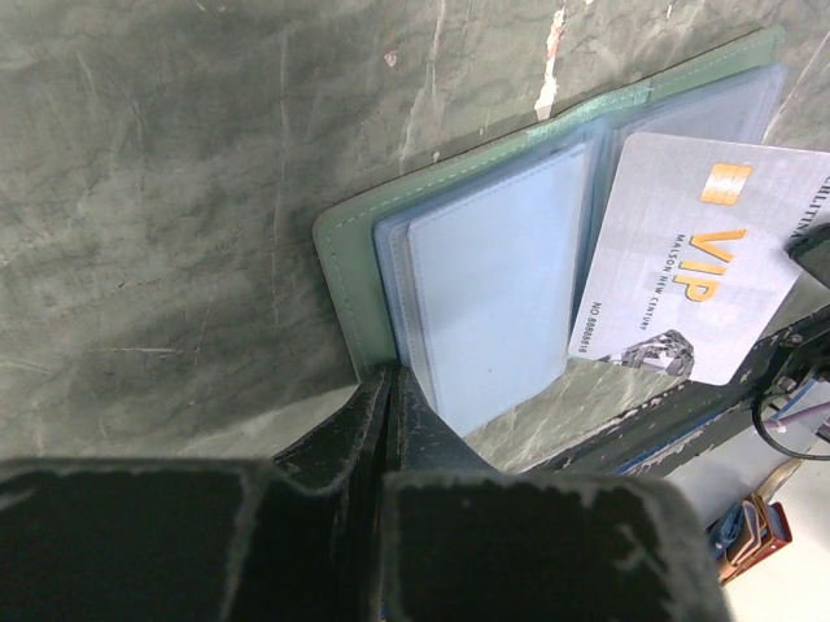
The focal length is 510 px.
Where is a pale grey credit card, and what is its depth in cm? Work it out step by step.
Pixel: (693, 271)
Edges: (602, 229), (795, 278)
Apparent size = √((795 − 602)² + (278 − 229)²) = 199 px
True size ≈ 5.4 cm
Distance from the camera = focal length × true size ÷ apparent size = 510 × 5.4 ÷ 199 = 13.8 cm
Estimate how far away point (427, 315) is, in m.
0.13
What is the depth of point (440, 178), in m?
0.12
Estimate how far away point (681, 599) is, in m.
0.03
